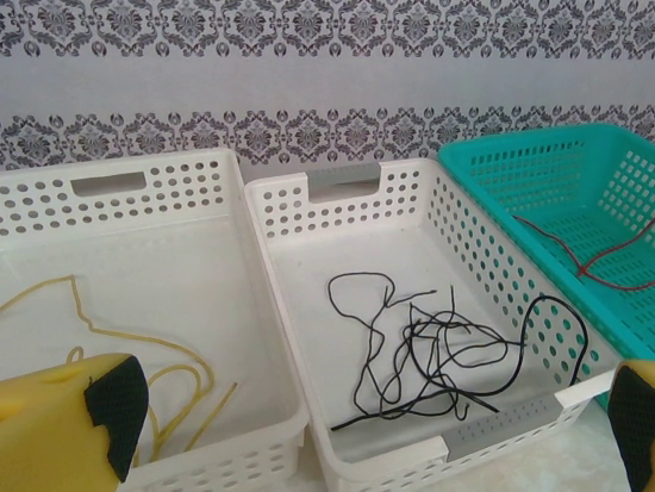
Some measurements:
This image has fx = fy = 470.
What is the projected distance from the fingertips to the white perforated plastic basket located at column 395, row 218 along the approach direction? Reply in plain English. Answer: The forward offset of the white perforated plastic basket located at column 395, row 218 from the gripper's fingertips along the gripper's axis is 0.406 m.
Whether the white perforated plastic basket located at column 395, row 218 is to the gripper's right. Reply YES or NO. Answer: YES
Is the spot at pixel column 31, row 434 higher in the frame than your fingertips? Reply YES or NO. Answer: NO.
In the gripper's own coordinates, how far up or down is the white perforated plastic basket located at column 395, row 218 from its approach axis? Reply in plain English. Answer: The up/down offset of the white perforated plastic basket located at column 395, row 218 from the tool axis, in the end effector's frame, is 0.171 m down.
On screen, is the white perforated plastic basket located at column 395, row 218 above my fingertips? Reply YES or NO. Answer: YES.
